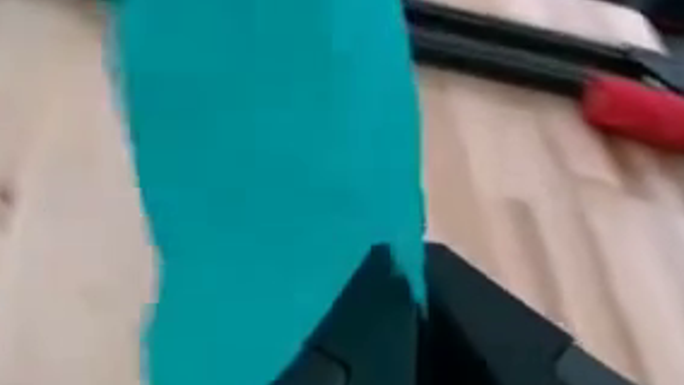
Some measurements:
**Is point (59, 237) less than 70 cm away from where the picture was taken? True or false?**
true

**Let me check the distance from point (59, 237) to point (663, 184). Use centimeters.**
Looks like 47.3 cm.

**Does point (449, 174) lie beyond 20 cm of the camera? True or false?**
true

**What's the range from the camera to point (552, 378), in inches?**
The camera is 2.7 in from point (552, 378).

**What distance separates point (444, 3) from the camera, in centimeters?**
I'd estimate 72.8 cm.

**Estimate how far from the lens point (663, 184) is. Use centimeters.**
Somewhere near 64.2 cm.

